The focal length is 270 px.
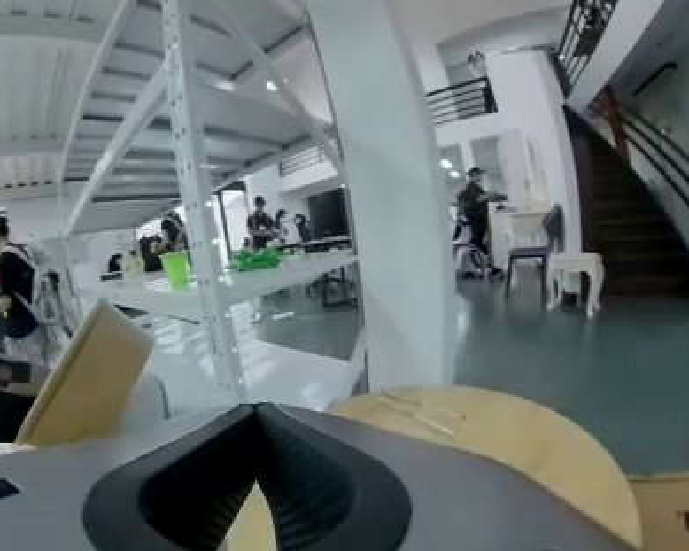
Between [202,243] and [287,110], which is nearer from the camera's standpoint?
[202,243]

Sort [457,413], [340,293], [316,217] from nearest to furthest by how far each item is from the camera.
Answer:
1. [457,413]
2. [316,217]
3. [340,293]

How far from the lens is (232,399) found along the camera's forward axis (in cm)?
41.0

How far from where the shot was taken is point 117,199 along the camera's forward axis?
913 millimetres

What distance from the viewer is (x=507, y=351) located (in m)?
1.66

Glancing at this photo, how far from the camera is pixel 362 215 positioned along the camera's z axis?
718 mm

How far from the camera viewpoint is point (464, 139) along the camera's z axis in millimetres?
4614

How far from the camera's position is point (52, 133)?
155.9cm

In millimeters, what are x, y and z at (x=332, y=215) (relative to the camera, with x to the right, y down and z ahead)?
(-114, -620, 2757)

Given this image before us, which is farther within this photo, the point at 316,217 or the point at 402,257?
the point at 316,217

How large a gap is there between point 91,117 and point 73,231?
827 mm

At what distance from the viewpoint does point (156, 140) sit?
1.833ft

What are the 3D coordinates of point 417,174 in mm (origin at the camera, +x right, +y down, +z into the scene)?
(177, -233, 626)

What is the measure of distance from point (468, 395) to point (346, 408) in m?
0.26

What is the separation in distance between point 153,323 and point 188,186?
5.736 feet

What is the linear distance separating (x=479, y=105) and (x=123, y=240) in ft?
22.61

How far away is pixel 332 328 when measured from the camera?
2388 millimetres

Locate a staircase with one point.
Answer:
(654, 211)
